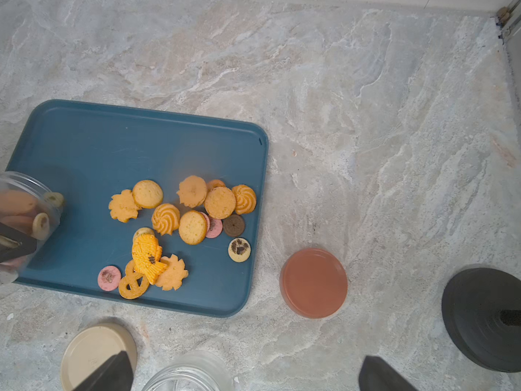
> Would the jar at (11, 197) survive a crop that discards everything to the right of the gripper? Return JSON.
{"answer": "yes"}
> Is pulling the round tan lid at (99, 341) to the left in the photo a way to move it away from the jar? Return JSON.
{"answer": "no"}
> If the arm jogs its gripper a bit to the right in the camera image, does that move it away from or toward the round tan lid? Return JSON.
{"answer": "away from"}
